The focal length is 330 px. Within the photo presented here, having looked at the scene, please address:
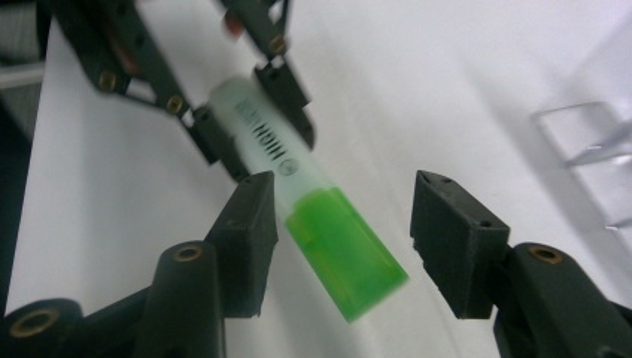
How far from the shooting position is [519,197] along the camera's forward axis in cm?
19.0

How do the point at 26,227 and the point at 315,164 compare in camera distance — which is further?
the point at 26,227

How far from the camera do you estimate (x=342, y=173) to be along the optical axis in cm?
19.4

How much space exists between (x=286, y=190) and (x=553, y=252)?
0.083 meters

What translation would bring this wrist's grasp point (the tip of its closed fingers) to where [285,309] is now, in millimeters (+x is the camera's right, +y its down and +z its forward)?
(-23, 57, 45)

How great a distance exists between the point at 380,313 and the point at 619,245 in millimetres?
140

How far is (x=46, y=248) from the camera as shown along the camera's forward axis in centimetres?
16.6

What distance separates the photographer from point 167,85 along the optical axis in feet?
0.385

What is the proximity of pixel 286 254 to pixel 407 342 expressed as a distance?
0.235 feet

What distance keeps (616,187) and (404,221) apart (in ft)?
0.437

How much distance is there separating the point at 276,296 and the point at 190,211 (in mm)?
67

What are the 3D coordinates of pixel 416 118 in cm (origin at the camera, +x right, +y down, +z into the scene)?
(6.7, -4.0, 21.5)

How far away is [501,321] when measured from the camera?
0.222 ft

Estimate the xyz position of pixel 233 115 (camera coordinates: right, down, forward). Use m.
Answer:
(-0.036, -0.028, 0.143)

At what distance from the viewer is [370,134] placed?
0.208 m

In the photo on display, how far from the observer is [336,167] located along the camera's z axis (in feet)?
0.641

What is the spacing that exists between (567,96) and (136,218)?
0.962 ft

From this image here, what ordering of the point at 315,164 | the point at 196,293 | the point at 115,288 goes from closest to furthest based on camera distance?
the point at 196,293 < the point at 315,164 < the point at 115,288

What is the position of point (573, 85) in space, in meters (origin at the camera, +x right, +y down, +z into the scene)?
(0.188, -0.067, 0.234)

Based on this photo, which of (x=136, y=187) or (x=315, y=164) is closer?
(x=315, y=164)

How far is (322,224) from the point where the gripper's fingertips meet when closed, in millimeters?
11

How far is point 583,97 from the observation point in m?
0.228

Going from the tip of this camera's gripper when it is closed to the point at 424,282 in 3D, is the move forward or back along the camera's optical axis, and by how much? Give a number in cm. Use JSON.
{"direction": "forward", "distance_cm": 5.3}

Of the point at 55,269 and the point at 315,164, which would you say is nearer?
the point at 315,164

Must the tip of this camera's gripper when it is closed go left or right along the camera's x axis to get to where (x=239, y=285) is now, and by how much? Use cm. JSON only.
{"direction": "left", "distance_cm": 2.6}

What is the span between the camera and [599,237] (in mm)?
180

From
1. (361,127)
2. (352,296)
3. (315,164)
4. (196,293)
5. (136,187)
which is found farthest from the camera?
(361,127)
